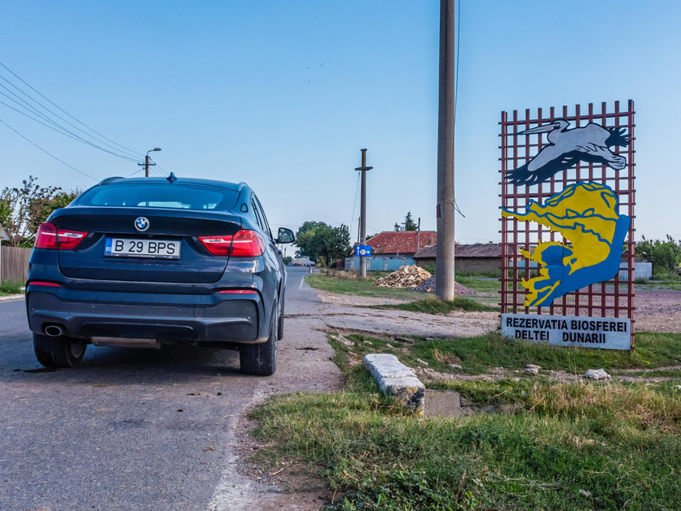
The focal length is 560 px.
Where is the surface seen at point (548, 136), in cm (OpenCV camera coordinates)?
(317, -181, 857)

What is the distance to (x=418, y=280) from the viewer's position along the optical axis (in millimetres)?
32308

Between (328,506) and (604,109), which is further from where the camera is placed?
(604,109)

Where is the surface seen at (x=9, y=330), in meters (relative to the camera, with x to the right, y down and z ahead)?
(-4.62, 1.05, 7.81)

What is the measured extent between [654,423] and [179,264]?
12.2 feet

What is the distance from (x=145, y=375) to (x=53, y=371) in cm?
81

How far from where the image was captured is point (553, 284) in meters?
8.33

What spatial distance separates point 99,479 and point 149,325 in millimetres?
1673

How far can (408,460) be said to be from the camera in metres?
2.70

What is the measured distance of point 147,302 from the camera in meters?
4.22

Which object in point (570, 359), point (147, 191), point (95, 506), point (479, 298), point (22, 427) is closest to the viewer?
point (95, 506)

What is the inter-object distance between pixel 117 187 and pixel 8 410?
2184mm

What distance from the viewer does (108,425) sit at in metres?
3.48

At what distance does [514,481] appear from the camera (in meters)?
2.58

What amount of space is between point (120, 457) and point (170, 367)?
97.3 inches

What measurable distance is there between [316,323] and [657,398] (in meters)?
5.99

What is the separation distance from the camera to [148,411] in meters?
3.84

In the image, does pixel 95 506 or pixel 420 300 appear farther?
pixel 420 300

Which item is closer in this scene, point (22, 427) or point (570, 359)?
point (22, 427)

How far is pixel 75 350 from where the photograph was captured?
17.0 ft

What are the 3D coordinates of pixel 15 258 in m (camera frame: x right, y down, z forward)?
(-14.10, 0.14, 24.26)

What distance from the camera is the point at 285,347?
694cm

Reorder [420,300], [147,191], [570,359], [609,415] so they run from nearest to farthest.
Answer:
[609,415] < [147,191] < [570,359] < [420,300]
